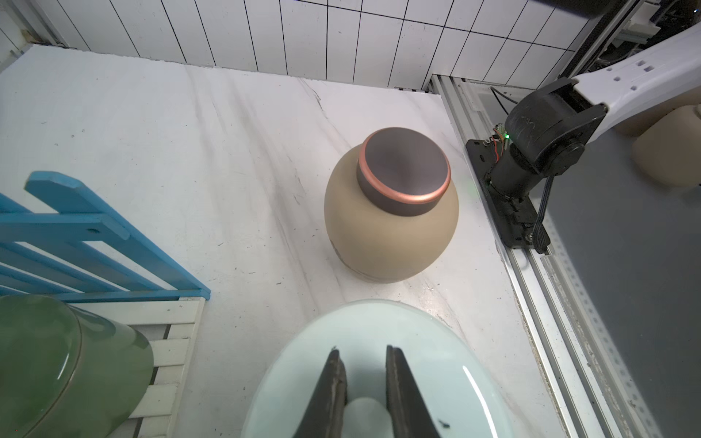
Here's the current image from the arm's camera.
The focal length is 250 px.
[INFO] range to the tan jar @ x=390, y=235 (inches): 7.0
[INFO] depth at pixel x=119, y=175 (inches): 11.4
[INFO] additional distance pixel x=442, y=112 beyond pixel x=209, y=247 (inches): 8.0
[INFO] farther from camera (pixel x=426, y=200 vs pixel x=110, y=114): pixel x=110, y=114
